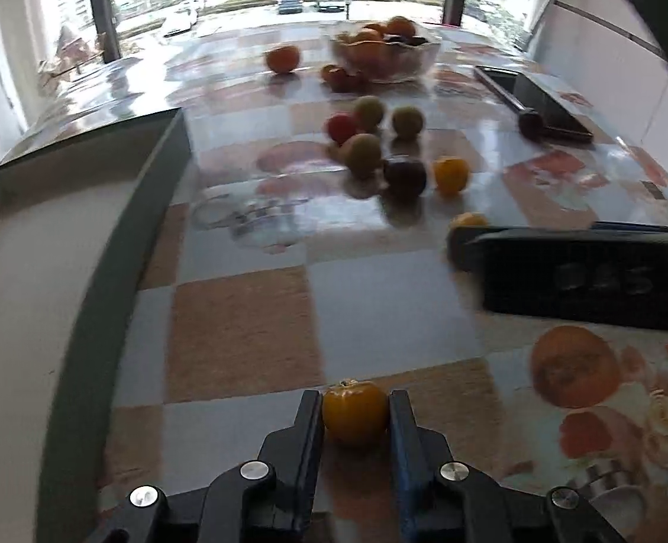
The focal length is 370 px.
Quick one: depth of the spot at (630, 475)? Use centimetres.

9.2

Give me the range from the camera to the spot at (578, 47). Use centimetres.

118.0

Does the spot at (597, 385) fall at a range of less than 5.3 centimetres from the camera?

no

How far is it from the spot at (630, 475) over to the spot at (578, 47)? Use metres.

1.882

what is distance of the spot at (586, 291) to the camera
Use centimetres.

8.1

